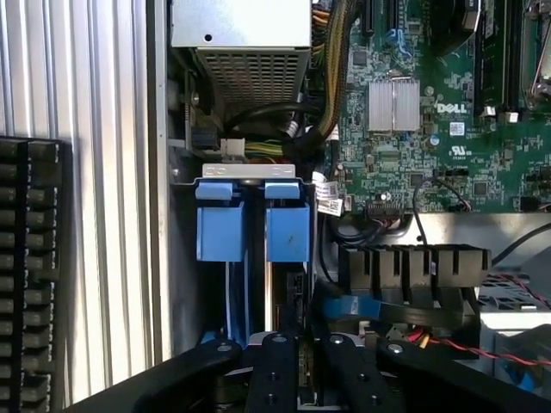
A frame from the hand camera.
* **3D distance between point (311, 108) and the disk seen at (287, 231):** 10.0 cm
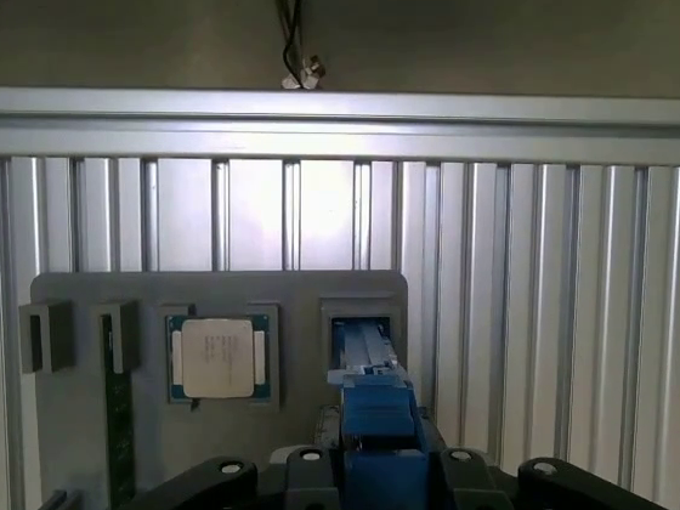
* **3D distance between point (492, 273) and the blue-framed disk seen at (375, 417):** 17.2 cm
